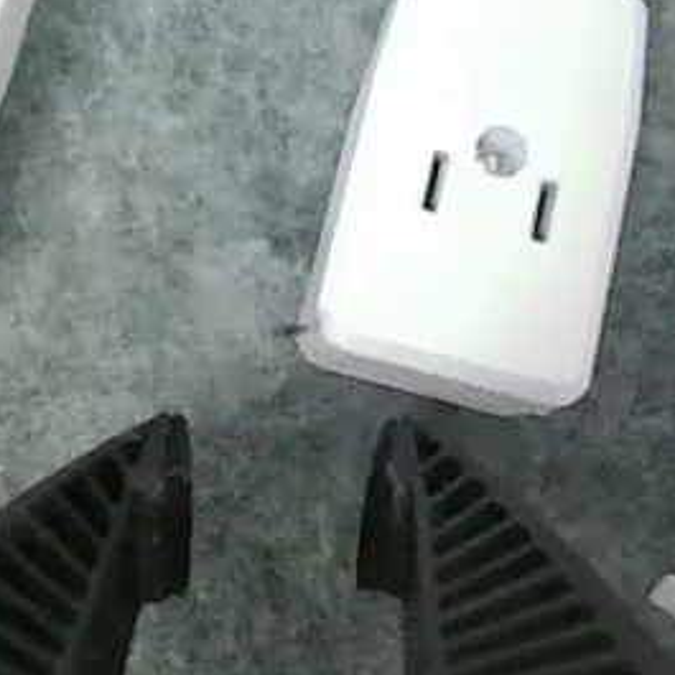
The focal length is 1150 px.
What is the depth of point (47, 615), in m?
0.100
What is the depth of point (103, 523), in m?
0.113
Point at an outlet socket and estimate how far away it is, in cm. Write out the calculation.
Location: (482, 171)
Endpoints: (353, 115), (626, 185)
Apparent span = √((626 - 353)² + (185 - 115)²) = 282 px
Actual span ≈ 3.1 cm
Depth = focal length × actual span / apparent span = 1150 × 3.1 / 282 = 12.6 cm
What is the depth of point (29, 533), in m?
0.107
